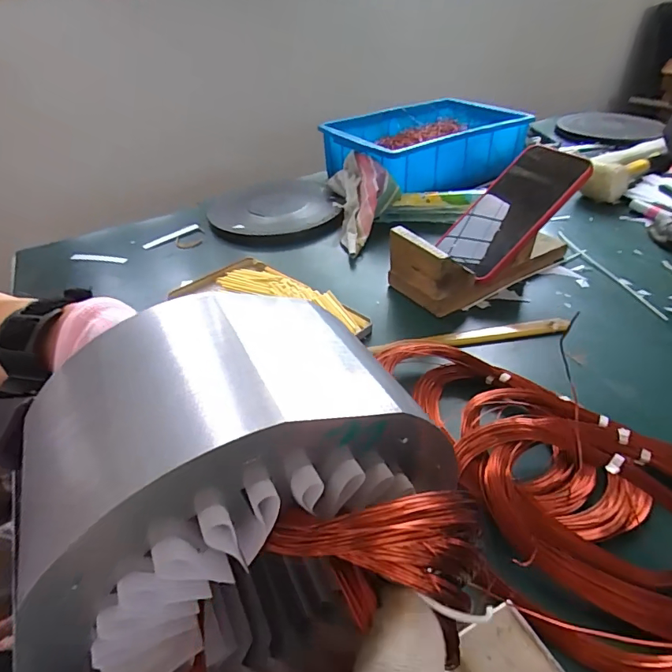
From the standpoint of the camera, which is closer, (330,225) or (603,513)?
(603,513)

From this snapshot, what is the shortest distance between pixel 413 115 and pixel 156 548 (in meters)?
0.81

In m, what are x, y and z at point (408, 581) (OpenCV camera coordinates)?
(0.022, 0.074, 0.137)

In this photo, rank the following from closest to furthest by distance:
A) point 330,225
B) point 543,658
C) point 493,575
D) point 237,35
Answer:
point 543,658
point 493,575
point 330,225
point 237,35

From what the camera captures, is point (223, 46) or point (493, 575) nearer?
point (493, 575)

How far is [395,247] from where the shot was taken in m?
0.48

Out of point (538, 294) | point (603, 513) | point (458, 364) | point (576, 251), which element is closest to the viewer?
point (603, 513)

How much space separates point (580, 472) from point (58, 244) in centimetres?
67.5

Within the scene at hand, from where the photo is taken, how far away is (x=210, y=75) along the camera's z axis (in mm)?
1354

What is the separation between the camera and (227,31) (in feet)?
3.84

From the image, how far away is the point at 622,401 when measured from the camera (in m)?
0.36

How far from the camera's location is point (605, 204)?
2.130 ft

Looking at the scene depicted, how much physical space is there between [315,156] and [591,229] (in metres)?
0.63

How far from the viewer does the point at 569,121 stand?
0.95 meters

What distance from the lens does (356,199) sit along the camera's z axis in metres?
0.62

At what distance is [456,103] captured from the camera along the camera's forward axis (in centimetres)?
81.1

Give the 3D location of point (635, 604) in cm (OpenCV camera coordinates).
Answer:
(15.6, 14.0, 23.8)

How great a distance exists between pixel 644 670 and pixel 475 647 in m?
0.08

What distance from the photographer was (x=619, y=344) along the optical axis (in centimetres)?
41.0

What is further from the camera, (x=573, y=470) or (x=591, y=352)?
(x=591, y=352)

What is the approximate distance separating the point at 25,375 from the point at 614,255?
589 millimetres

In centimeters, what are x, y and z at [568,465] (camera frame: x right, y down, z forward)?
(15.4, 8.6, 30.2)

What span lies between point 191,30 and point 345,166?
2.637 ft
